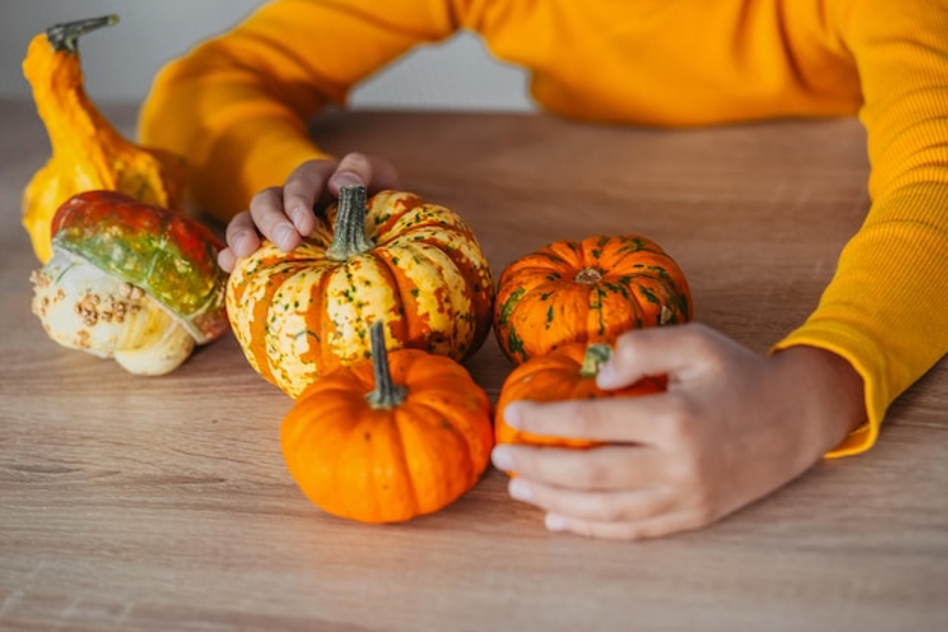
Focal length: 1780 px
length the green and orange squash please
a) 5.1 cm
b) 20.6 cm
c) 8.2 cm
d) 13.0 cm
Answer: c
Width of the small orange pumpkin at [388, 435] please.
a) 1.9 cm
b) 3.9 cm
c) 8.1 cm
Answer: c
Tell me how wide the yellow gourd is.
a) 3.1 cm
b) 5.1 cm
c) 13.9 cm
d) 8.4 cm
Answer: d
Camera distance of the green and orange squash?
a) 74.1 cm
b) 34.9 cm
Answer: a
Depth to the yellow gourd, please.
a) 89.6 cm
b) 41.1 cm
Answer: a
